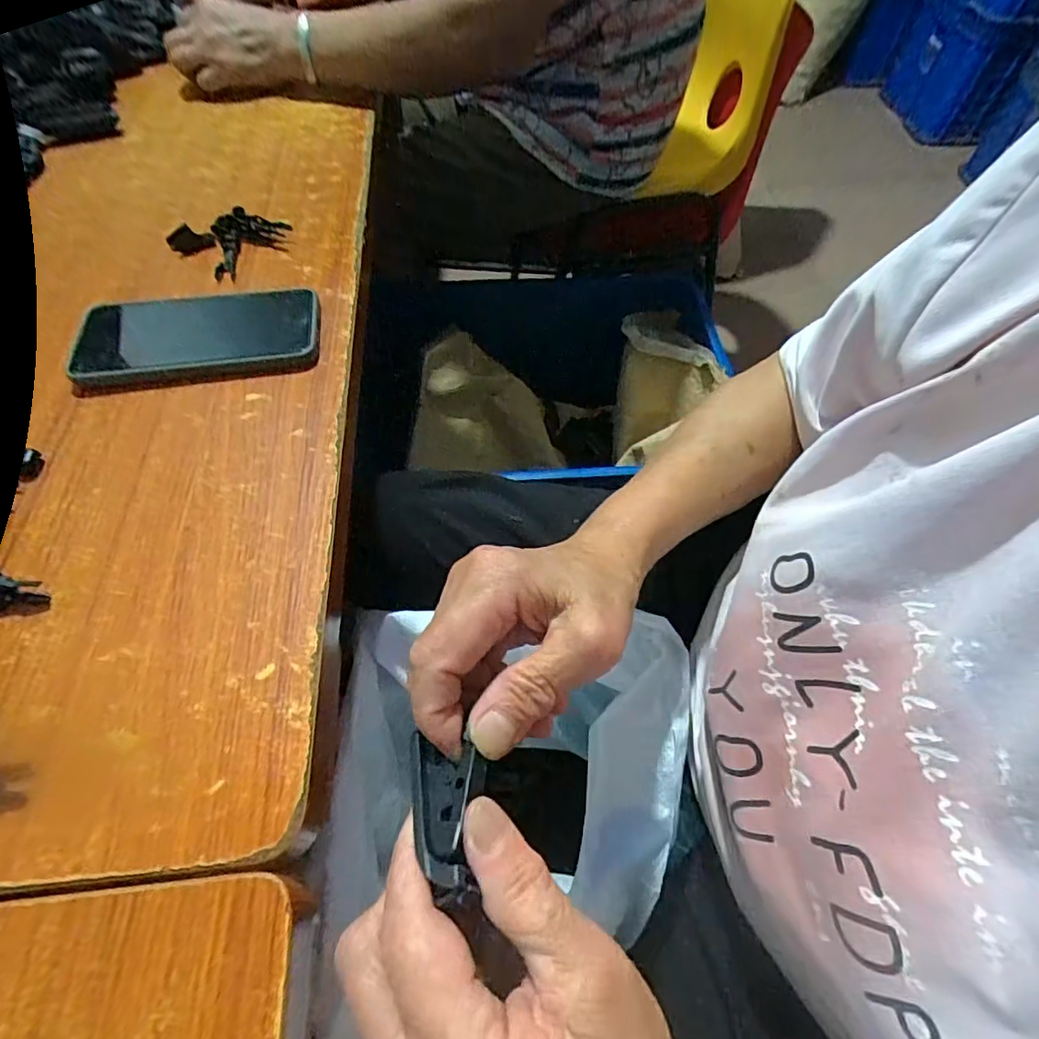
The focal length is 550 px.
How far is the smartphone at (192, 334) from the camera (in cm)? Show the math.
Edge pixels: (70, 351), (319, 331)
Physical size across the view: about 18.0 cm
Size in pixels = sqrt((319 - 70)^2 + (351 - 331)^2) = 250 px
Distance from the camera = focal length * physical size / size in pixels = 550 * 18.0 / 250 = 39.6 cm
